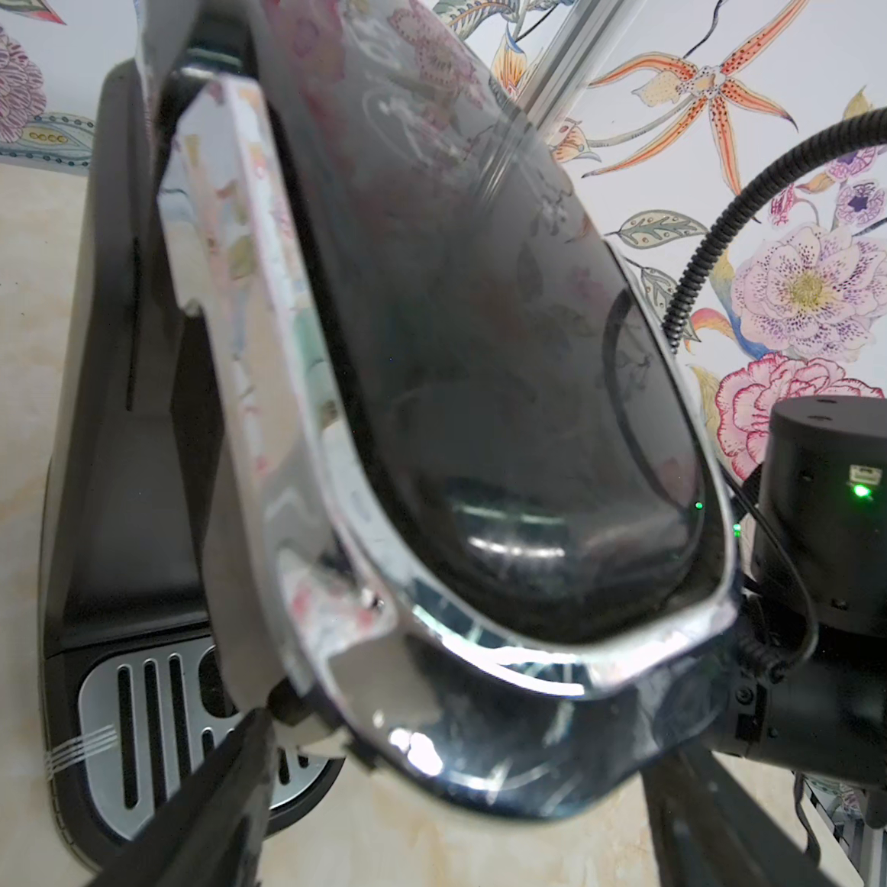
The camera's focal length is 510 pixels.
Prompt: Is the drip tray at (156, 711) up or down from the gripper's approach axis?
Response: Down.

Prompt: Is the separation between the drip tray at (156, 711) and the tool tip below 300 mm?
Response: Yep.

